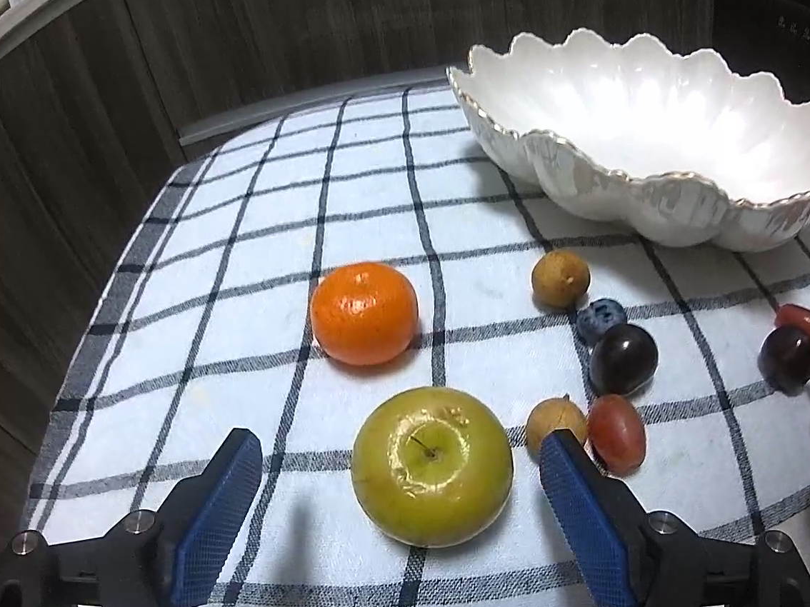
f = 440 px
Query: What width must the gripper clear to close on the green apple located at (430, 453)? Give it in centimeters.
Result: about 4.4 centimeters
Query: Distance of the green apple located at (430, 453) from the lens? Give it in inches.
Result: about 4.3 inches
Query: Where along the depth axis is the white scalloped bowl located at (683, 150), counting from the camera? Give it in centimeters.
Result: about 26.4 centimeters
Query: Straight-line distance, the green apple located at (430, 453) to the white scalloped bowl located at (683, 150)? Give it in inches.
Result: about 12.0 inches
